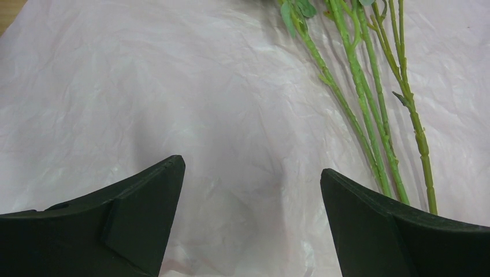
Q: If the hand sits mid-frame, which side of it, left or right, has less room to spare because of the paper at pixel column 141, row 81?
A: Left
Q: From the camera's view, to sweep the tall green rose stem at pixel column 398, row 70 away from the gripper, do you sweep to the left?
A: No
Q: If the tall green rose stem at pixel column 398, row 70 were shoved to the left across the picture, would it head toward the middle or the edge?
A: The middle
